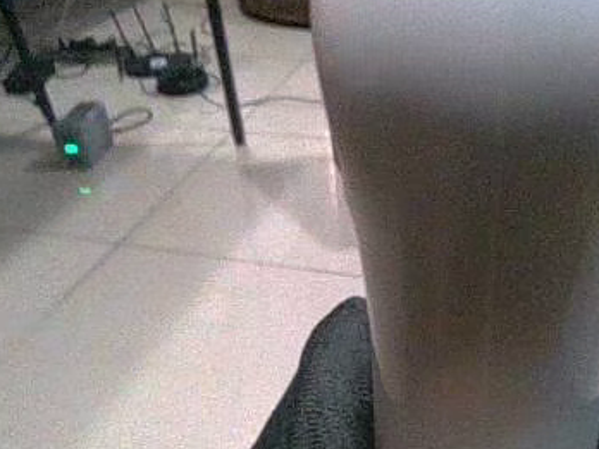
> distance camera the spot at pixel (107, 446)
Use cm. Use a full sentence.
The spot at pixel (107, 446) lies at roughly 90.0 cm from the camera.
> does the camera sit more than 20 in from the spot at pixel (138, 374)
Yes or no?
Yes.
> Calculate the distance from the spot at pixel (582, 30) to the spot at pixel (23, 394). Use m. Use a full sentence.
From the spot at pixel (582, 30) to the spot at pixel (23, 394) it is 1.051 m.
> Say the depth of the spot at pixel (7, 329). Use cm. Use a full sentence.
Along the camera's viewing axis, the spot at pixel (7, 329) is 111.8 cm out.
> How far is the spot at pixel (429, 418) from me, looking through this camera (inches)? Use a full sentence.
Relative to the camera, the spot at pixel (429, 418) sits at a depth of 2.2 in.
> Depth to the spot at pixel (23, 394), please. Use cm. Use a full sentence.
In camera coordinates, the spot at pixel (23, 394) has a depth of 99.6 cm.
